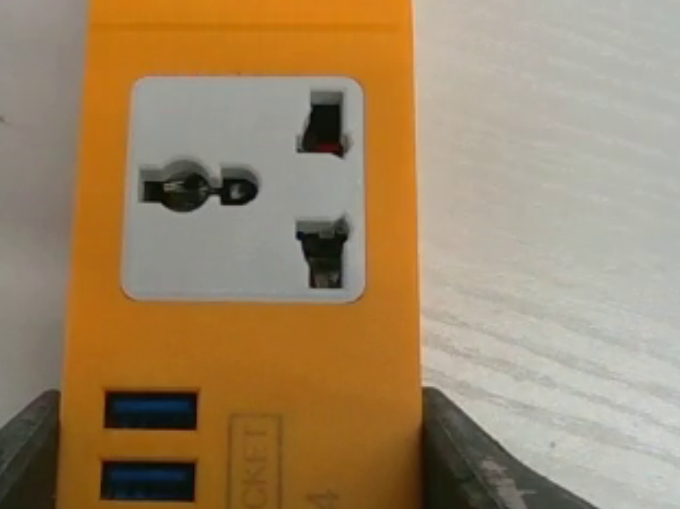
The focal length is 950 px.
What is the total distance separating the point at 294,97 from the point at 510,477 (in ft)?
0.204

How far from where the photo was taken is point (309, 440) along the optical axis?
0.123 metres

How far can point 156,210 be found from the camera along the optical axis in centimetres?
13.1

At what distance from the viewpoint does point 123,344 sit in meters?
0.125

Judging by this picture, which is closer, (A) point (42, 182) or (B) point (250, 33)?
(B) point (250, 33)

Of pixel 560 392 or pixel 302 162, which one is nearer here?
pixel 302 162

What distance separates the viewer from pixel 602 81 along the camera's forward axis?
176mm

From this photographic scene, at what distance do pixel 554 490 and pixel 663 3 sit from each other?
0.368 ft

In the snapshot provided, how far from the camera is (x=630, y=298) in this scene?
0.542 ft

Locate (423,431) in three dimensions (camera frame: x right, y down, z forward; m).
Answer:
(0.011, 0.024, 0.127)

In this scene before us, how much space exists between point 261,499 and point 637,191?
0.090 metres

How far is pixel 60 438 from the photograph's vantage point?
0.122 m

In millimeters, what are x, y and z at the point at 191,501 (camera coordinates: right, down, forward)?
(-19, 32, 120)

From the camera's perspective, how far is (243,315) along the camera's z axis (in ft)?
0.418

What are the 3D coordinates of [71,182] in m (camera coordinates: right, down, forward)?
(-0.048, -0.013, 0.164)

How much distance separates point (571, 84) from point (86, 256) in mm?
95

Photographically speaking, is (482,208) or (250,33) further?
(482,208)

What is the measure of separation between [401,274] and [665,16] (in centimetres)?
8.6

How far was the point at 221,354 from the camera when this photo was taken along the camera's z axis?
0.126m

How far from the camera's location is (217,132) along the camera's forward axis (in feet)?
0.443
